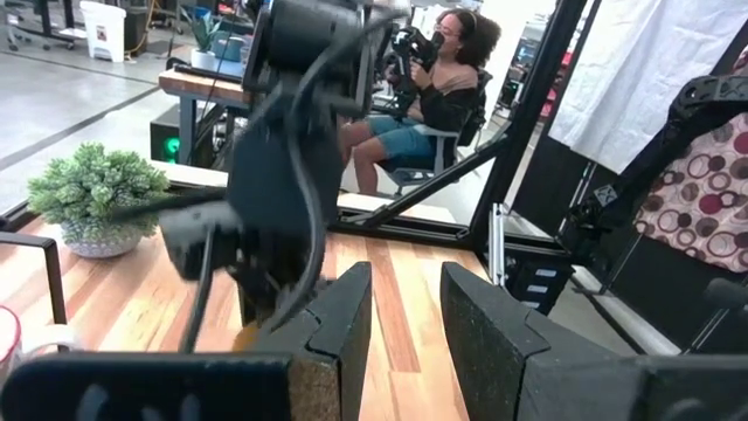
How big is the sideways gap from the hand to the mug, and which way, in inches?
8.7 in to the left.
How far forward, along the gripper's axis, is the mug from the tips of the jaws, in inches?
3.4 in.
Per the end effector's camera, does it need to go up or down to point at the mug?
Down.
